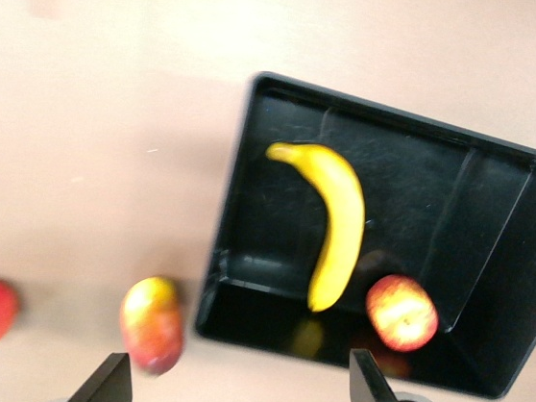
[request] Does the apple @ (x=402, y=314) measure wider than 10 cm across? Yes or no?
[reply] no
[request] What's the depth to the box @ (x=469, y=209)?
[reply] ~40.7 cm
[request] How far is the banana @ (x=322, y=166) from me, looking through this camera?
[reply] ~36.0 cm
